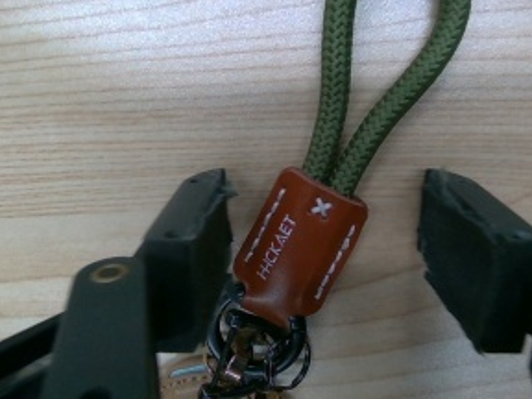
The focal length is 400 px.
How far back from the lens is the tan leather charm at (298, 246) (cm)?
9.7 centimeters from the camera.
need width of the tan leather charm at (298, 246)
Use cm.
Around 2.4 centimeters, I'd say.
